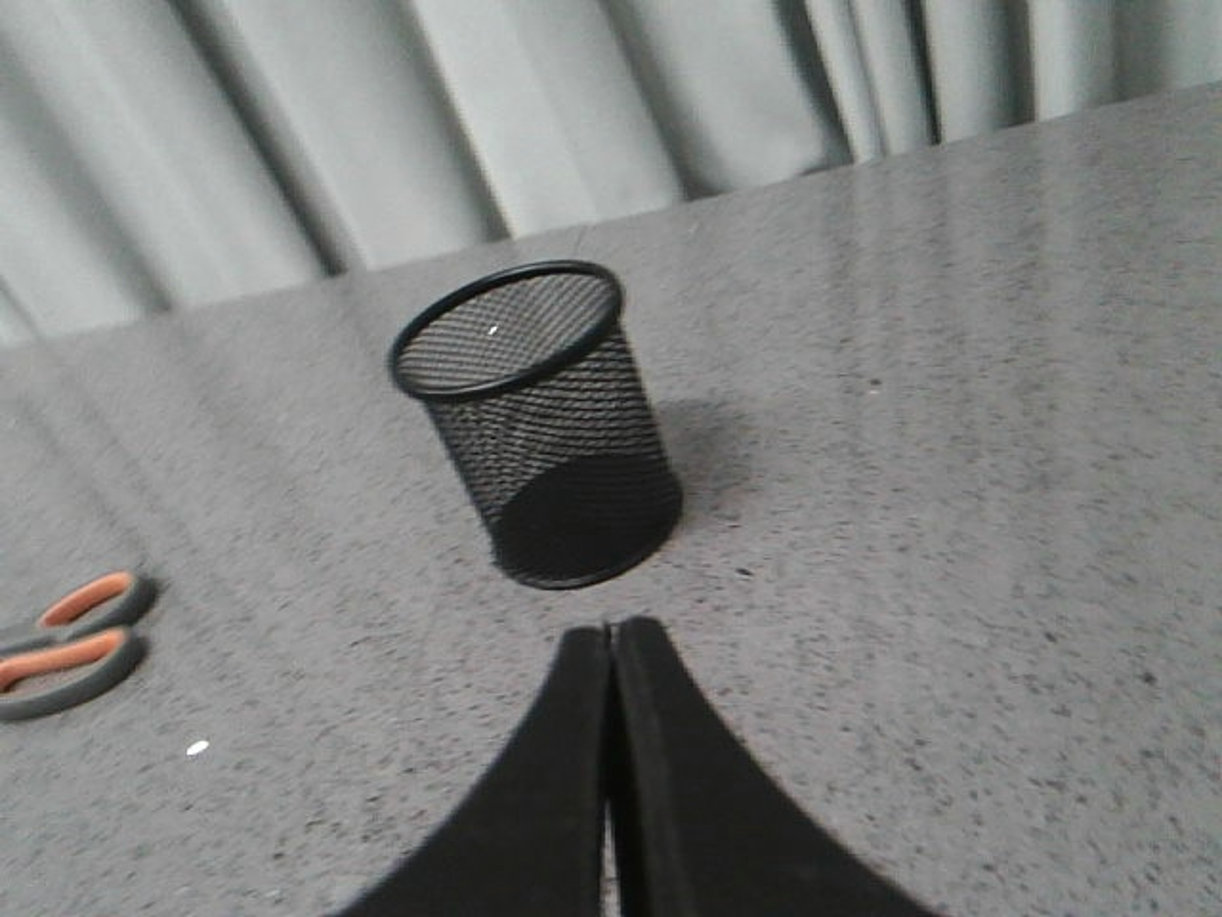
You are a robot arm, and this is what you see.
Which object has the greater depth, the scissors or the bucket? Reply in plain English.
When the scissors and the bucket are compared by camera distance, the farther is the scissors.
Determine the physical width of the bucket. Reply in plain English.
The width of the bucket is 7.5cm.
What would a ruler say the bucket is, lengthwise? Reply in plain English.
The true length of the bucket, not its pixel size, is 12.8cm.
